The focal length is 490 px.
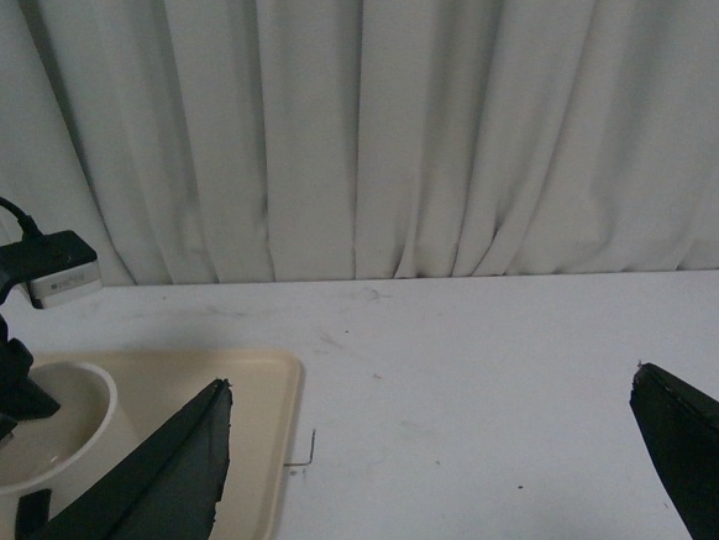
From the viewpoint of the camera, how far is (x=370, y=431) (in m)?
0.415

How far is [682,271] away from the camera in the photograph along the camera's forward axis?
622 mm

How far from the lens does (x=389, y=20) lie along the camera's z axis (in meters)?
0.428

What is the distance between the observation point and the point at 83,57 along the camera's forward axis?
0.462 m

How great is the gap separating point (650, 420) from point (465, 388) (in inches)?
14.76

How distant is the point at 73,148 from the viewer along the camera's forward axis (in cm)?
51.2

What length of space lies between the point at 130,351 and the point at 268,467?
20.9cm

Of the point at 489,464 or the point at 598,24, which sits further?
the point at 598,24

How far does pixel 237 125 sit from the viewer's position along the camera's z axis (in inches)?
19.11

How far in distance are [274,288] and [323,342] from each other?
0.405ft

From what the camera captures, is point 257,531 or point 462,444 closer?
point 257,531

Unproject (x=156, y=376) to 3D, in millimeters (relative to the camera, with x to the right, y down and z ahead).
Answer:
(-197, 103, 479)

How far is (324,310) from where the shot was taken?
1.857 ft

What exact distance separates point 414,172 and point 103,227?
14.02 inches

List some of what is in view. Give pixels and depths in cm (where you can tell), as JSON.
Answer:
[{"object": "plate", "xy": [266, 402], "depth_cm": 44.6}, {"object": "mug", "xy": [50, 439]}]

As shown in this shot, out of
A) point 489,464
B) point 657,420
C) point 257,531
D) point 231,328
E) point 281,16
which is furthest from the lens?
point 231,328

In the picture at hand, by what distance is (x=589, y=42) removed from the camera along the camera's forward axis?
17.77 inches

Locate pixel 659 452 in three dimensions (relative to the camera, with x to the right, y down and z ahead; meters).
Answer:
(0.056, 0.034, 0.090)
